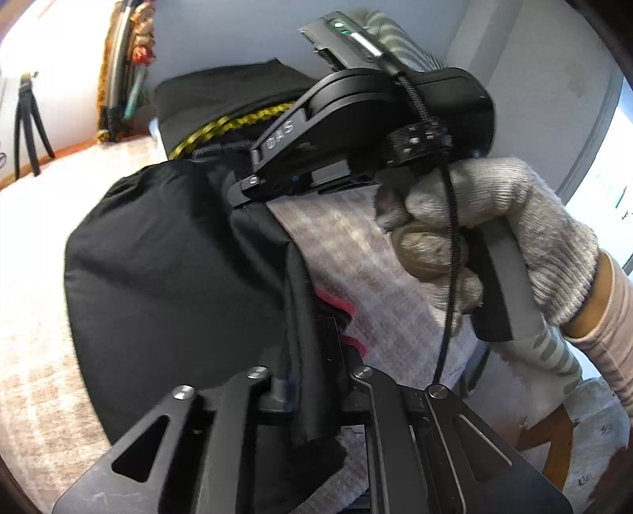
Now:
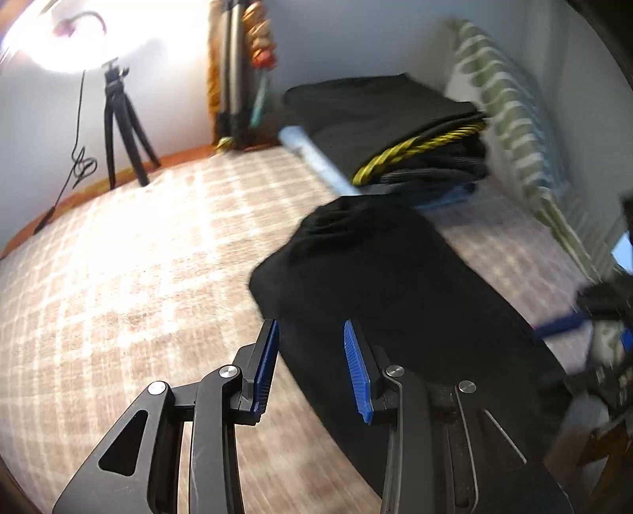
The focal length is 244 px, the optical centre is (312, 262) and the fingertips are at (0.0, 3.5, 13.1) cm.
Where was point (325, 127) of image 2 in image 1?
[177, 112]
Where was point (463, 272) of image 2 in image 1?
[266, 235]
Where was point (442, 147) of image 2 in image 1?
[265, 121]
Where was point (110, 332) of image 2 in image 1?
out of view
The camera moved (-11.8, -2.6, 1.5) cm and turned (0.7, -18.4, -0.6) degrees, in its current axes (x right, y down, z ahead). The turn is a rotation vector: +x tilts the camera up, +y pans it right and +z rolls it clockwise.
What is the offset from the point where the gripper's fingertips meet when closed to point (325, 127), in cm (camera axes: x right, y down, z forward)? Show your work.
Match in image 1: (177, 112)
Lens distortion: too large to triangulate
Depth by eye ≈ 28.9 cm
Right of the camera ≈ 1.6 cm
Down from the camera ≈ -18.0 cm
Offset = (right, down, depth) − fingertips = (1.6, -18.0, 28.9) − (0.0, 3.5, 13.1) = (1.6, -21.5, 15.8) cm
Between the fingers? no
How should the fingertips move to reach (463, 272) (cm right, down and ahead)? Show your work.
Match in image 1: (266, 235)
Lens distortion: too large to triangulate
Depth by eye ≈ 19.7 cm
Right of the camera ≈ 14.2 cm
Down from the camera ≈ 1.0 cm
Offset = (right, down, depth) − fingertips = (14.2, 1.0, 19.7) − (0.0, 3.5, 13.1) = (14.2, -2.5, 6.6) cm
Between the fingers? no
